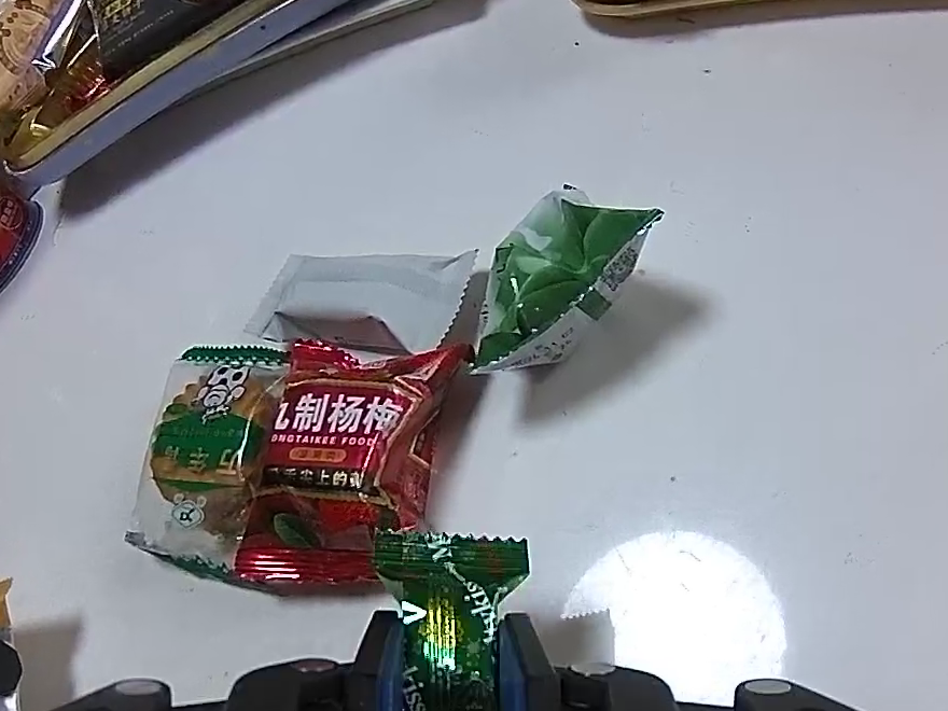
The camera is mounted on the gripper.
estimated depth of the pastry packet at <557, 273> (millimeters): 213
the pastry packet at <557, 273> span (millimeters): 54
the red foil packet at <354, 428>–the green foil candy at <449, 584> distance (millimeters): 84
